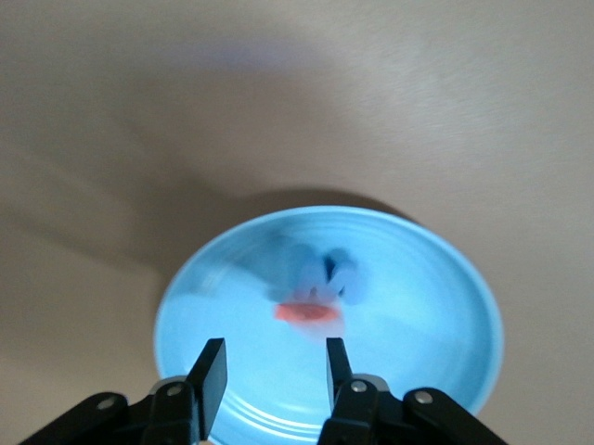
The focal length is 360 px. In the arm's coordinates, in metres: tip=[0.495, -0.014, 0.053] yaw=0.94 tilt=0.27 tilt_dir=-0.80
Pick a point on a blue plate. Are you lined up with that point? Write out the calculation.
Blue plate: at (295, 277)
Going straight down, the gripper lands at: (283, 294)
Gap right in the picture ≈ 0.008 m
Gap up in the picture ≈ 0.013 m
Picture right, in the arm's axes = (cos(yaw), sin(yaw)) = (cos(0.94), sin(0.94)) = (0.590, 0.808)
Picture up, in the arm's axes = (-sin(yaw), cos(yaw)) = (-0.808, 0.590)
Move = gap right * picture right + gap up * picture up = 0.008 * (0.590, 0.808) + 0.013 * (-0.808, 0.590) = (-0.006, 0.014) m
New position = tip + move = (0.495, -0.014) + (-0.006, 0.014) = (0.489, 0.000) m
Length of the move = sqrt((-0.006)^2 + 0.014^2) = 0.015 m
Lined up (within 0.02 m)? 0.015 < 0.02, so yes
